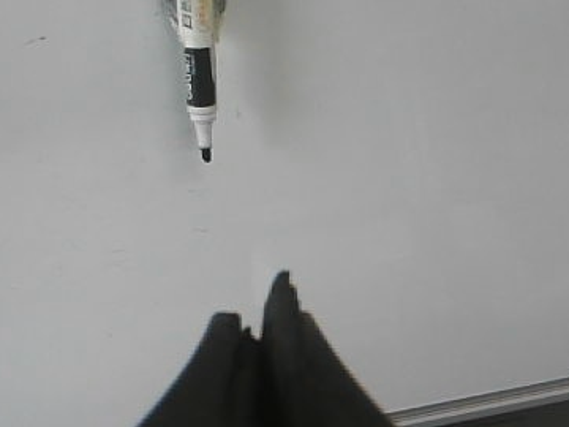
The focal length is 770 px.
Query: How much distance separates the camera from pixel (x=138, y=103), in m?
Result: The depth is 0.390 m.
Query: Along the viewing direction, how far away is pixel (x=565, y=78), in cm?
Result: Somewhere near 42.6 cm.
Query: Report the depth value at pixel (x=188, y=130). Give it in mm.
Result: 402 mm or so.
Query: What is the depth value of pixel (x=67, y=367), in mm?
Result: It's about 455 mm away.
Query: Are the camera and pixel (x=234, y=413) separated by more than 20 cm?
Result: No.
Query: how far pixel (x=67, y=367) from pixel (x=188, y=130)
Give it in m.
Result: Estimated: 0.163 m.
